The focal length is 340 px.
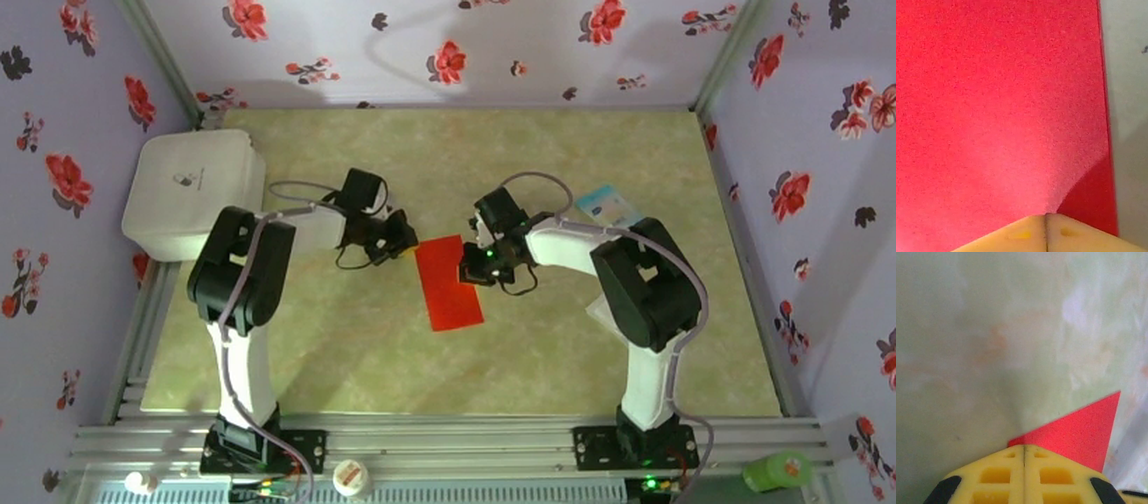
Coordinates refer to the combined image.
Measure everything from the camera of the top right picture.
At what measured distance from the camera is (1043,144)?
0.088 m

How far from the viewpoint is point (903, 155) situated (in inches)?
4.87

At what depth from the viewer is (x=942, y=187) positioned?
0.117 meters

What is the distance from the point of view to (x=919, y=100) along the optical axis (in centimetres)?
11.0

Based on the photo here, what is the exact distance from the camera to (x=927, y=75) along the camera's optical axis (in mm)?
104

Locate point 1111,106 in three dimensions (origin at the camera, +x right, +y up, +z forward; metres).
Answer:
(0.020, 0.004, 0.075)

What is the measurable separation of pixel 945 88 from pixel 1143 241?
67 millimetres

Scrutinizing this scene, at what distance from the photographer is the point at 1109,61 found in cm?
7.2

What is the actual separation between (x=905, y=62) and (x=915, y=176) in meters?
0.041

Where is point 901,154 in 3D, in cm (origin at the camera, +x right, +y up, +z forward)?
(-4.2, -1.0, 12.4)

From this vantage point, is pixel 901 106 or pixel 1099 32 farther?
pixel 901 106

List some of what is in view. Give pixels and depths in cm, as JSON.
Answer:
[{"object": "paper", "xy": [968, 62], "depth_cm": 9.3}]

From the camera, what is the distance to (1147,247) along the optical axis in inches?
3.21

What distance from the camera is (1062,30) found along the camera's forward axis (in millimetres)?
75

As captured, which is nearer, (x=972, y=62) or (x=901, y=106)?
(x=972, y=62)

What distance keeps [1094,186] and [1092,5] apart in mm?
43

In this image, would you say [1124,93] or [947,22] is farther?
[947,22]
